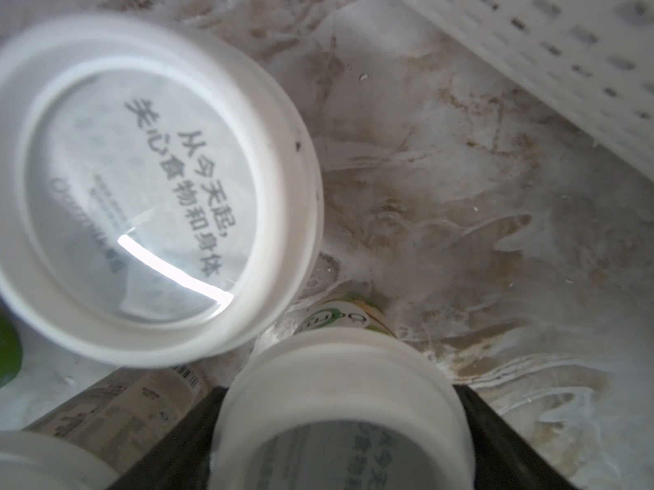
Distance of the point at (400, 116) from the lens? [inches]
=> The camera is 4.8 inches from the point at (400, 116).
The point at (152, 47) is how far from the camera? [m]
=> The depth is 0.054 metres.
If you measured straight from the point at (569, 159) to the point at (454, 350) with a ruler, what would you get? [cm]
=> Somewhere around 10.0 centimetres.
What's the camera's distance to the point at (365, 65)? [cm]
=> Its depth is about 11.9 centimetres.
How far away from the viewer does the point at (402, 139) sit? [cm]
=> The camera is 12.3 centimetres from the point at (402, 139).
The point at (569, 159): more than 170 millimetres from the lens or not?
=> No.
